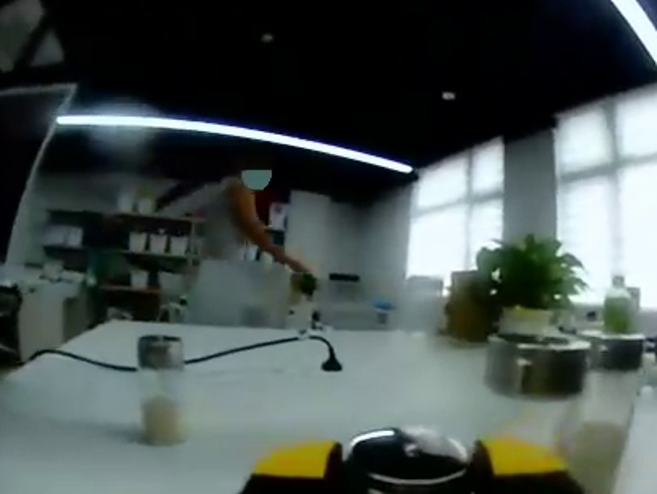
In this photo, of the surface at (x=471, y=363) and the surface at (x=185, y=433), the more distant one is the surface at (x=471, y=363).
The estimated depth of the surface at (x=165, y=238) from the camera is 4.78 metres.
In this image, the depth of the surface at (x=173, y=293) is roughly 3.57 metres.
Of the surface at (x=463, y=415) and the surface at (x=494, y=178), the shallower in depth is the surface at (x=463, y=415).
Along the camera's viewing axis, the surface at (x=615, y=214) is 1.85 metres out.
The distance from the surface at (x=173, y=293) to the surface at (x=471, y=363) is 3.60 metres.
